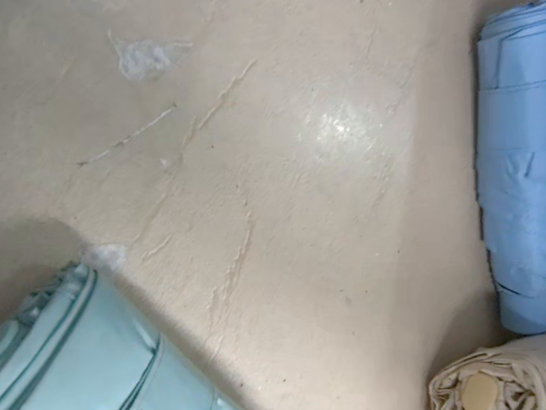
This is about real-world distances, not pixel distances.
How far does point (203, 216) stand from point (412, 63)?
129mm

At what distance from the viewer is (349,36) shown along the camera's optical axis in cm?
21.9

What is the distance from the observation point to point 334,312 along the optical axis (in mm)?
219

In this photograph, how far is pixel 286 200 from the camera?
204 millimetres

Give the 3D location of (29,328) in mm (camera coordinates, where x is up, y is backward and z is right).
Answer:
(-32, -125, -67)

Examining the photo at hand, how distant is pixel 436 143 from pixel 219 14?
5.02 inches

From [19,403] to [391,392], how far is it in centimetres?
18.3

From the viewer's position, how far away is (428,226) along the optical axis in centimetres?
25.0

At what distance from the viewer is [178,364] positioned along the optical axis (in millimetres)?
153

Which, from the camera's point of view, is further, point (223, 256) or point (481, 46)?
point (481, 46)

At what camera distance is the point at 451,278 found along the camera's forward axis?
0.261 m

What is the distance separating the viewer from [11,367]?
0.119m

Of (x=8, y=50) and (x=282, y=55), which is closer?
(x=8, y=50)

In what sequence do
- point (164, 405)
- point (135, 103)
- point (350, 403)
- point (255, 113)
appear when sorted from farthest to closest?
point (350, 403)
point (255, 113)
point (135, 103)
point (164, 405)

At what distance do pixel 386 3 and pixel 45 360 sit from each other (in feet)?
0.655

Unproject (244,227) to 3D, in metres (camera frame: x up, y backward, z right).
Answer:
(-0.009, -0.193, -0.012)

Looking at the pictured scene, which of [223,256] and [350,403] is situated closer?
[223,256]

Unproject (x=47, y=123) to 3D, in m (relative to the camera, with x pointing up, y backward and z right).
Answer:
(0.024, -0.155, -0.074)

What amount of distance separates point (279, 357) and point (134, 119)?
0.110 meters

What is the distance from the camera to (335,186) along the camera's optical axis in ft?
0.712

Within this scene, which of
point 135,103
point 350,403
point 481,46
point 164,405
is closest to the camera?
point 164,405

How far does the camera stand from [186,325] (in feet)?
0.593

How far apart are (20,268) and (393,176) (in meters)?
0.168
